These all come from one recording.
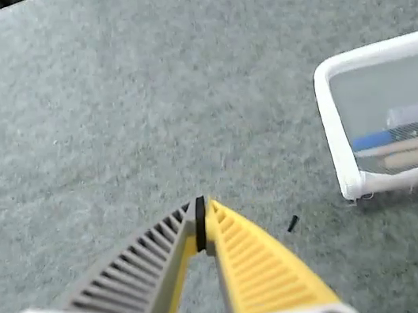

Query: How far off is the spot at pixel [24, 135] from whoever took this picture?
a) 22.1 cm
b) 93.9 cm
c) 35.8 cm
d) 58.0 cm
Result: c)
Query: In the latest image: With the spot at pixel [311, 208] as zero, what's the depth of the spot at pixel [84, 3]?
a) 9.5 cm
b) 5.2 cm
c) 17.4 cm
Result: c)
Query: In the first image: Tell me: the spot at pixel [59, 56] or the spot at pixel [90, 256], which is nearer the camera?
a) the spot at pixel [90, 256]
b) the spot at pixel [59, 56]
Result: a)
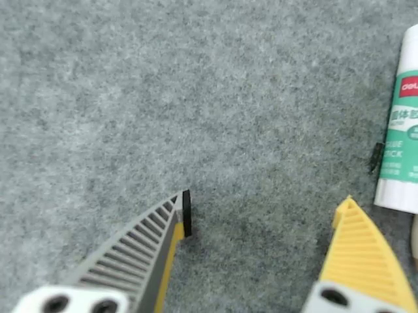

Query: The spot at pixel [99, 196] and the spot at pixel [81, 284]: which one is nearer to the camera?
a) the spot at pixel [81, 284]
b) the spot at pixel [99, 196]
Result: a)
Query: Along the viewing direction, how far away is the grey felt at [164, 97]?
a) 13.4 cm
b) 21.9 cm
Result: a)
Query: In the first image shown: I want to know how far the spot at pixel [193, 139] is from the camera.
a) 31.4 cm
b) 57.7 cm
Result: a)
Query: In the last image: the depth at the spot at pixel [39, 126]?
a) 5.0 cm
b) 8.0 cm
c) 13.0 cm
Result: c)
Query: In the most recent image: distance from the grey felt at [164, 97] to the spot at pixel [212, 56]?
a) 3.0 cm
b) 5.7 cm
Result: a)
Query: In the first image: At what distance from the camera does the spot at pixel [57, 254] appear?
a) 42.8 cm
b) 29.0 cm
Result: b)
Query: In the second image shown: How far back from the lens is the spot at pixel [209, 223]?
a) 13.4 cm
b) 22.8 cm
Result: a)
